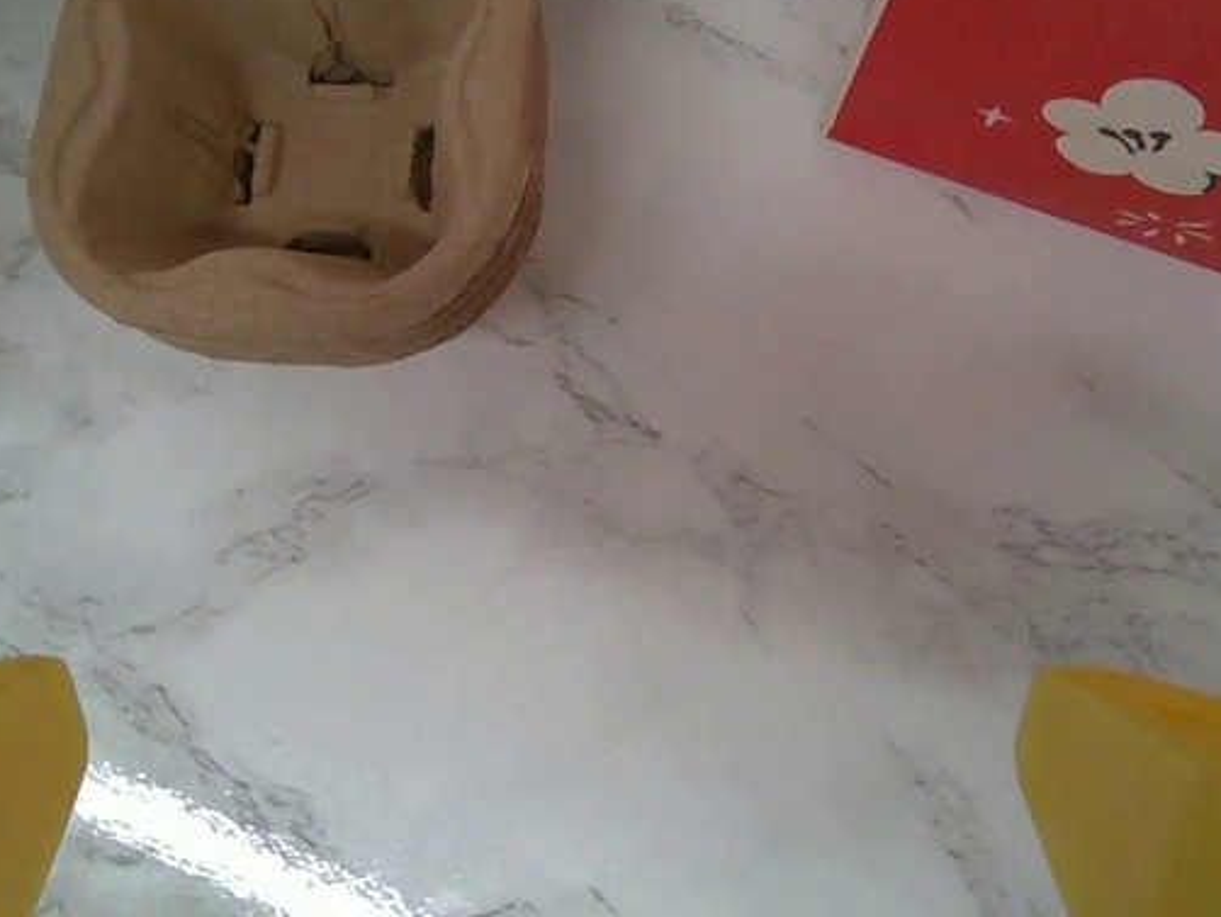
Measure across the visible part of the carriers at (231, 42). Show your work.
True size ≈ 10.6 cm
Endpoints: (56, 30), (546, 65)
Size in the image = √((546 − 56)² + (65 − 30)²) = 491 px
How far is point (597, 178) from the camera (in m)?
0.25
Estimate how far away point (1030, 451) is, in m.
0.22
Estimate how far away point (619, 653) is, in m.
0.22
